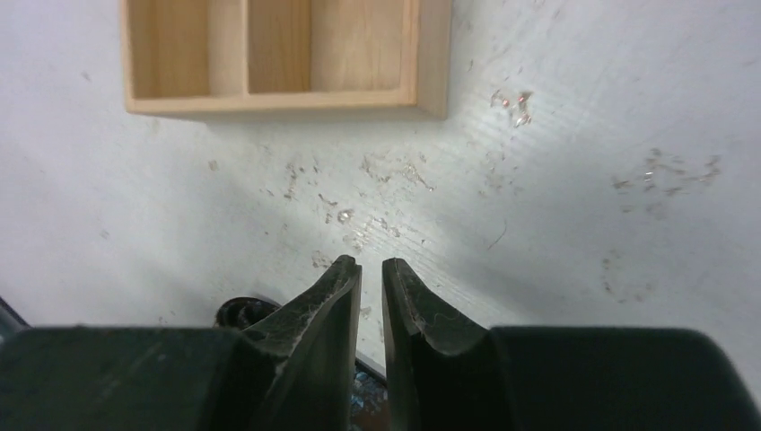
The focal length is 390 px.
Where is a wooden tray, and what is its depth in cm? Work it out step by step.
Position in the image: (286, 57)
Opposite edges: (123, 58), (448, 58)
Apparent size = 448 - 123 = 325 px
Real size ≈ 16.4 cm
Depth = focal length * real size / apparent size = 390 * 16.4 / 325 = 19.7 cm
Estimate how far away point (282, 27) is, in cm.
19.1
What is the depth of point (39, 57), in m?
0.307
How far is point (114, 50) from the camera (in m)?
0.275
